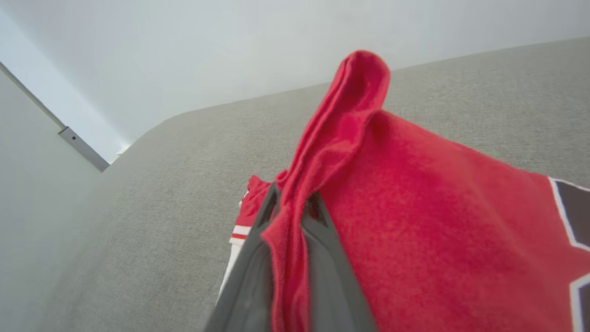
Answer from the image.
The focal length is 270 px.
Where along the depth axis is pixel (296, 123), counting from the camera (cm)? 34.4 centimeters.
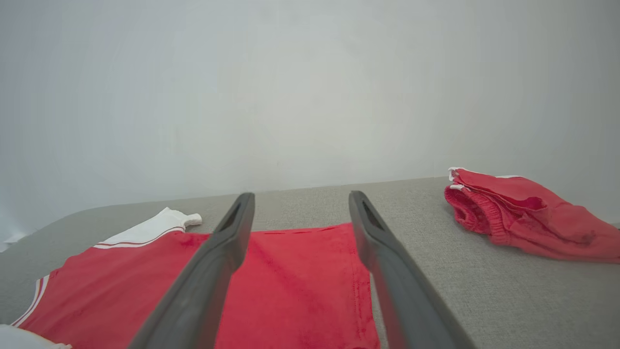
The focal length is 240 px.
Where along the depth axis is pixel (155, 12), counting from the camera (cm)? 54.8 centimeters.
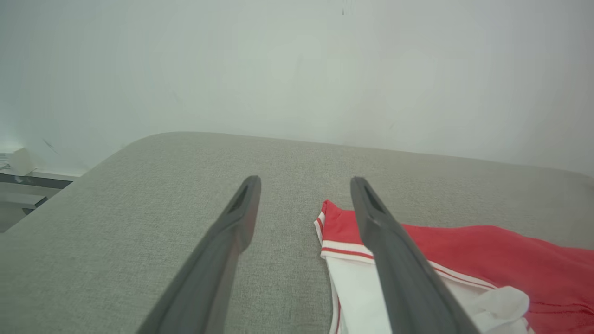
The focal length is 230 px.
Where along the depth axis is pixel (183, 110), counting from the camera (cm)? 61.5 centimeters.
